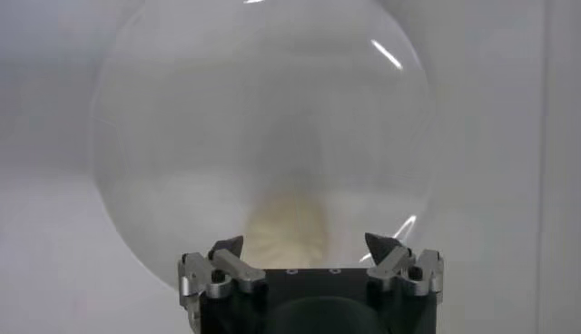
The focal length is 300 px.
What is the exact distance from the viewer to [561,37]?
13.32 inches

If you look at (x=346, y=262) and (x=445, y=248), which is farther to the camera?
(x=445, y=248)

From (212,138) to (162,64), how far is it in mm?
75

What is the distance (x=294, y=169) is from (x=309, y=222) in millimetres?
55

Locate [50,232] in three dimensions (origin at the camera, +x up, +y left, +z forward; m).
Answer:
(-0.052, 0.210, 0.256)

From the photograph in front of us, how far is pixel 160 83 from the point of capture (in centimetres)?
25.8

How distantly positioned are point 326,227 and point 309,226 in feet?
0.059

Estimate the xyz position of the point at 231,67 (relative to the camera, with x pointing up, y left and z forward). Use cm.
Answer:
(9.6, 5.6, 27.2)

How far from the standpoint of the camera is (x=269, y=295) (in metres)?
0.146

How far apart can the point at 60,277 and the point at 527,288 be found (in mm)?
513

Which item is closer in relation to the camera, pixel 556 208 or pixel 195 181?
pixel 195 181

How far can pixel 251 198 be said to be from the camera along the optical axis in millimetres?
286

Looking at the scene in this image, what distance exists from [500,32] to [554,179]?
0.184 m

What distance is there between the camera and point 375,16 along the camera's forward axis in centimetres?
28.0

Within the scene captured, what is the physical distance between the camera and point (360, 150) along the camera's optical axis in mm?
302

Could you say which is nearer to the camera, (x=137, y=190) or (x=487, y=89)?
(x=137, y=190)

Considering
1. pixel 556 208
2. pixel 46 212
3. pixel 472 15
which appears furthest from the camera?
pixel 556 208

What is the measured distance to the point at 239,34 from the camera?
26.9 cm

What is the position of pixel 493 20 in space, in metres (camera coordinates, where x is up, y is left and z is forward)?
(0.169, -0.222, 0.328)

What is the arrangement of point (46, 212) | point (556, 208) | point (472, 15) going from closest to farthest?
point (46, 212) → point (472, 15) → point (556, 208)

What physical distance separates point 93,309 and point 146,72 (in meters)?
0.217

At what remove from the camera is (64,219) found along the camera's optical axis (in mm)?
258

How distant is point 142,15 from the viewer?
240 millimetres
